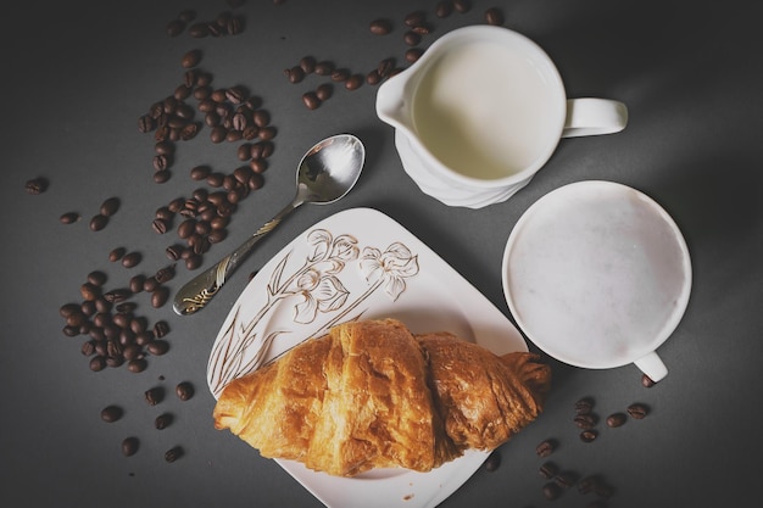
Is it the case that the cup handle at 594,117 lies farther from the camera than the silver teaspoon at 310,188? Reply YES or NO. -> NO
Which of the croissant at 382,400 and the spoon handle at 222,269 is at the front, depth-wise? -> the croissant
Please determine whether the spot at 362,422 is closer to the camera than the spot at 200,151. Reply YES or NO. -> YES
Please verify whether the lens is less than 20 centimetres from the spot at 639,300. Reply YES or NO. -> NO
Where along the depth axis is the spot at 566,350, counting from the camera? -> 47.2 centimetres
